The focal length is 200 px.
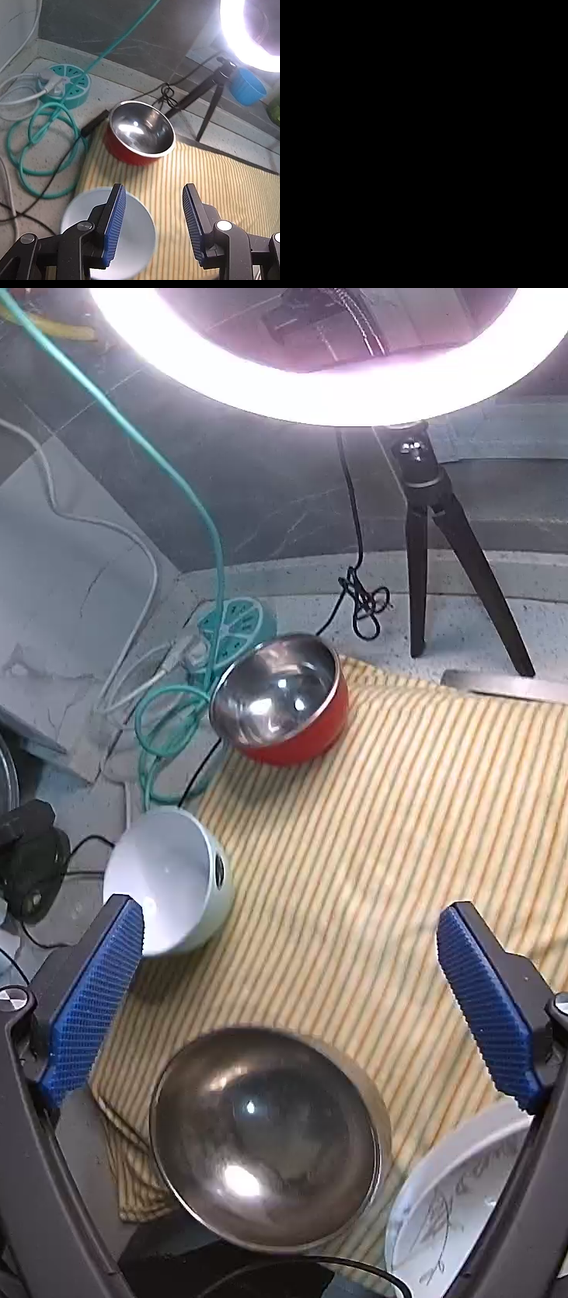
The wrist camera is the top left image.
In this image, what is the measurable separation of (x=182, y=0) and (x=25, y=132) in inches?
14.81

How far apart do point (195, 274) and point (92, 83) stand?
43.5cm

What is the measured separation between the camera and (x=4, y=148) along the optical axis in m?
0.273

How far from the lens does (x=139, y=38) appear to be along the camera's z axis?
378 millimetres

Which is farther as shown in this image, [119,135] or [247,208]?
[247,208]

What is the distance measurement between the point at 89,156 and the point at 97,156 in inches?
0.51

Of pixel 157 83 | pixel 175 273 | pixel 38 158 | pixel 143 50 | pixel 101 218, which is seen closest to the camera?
pixel 101 218

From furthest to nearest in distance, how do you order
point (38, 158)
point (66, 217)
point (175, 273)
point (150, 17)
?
point (150, 17) > point (38, 158) > point (175, 273) > point (66, 217)

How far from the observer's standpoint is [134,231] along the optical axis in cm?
22.3

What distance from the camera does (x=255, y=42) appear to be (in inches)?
10.06

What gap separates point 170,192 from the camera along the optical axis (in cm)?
31.3

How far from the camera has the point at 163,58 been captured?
41.0 cm

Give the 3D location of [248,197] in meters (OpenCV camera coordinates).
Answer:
(0.240, 0.129, 0.373)

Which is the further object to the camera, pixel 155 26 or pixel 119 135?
pixel 155 26

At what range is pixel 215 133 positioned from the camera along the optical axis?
50.2 centimetres

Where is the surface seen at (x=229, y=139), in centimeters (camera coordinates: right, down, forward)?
(25.2, -0.2, 51.3)

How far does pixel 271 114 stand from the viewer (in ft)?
1.711

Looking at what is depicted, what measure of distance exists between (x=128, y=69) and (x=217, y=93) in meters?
0.211

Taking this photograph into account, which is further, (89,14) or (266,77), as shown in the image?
(266,77)

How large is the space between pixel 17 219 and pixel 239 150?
0.547m

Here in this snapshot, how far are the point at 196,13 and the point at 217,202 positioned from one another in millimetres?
369

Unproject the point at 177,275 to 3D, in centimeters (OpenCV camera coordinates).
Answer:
(5.1, 20.1, 23.5)

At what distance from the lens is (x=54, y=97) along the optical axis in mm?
332
